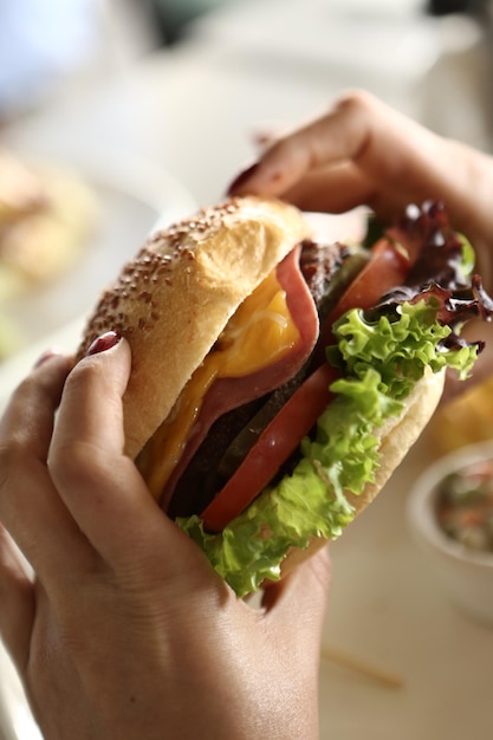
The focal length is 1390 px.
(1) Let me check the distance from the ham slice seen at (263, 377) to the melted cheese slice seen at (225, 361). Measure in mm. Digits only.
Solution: 13
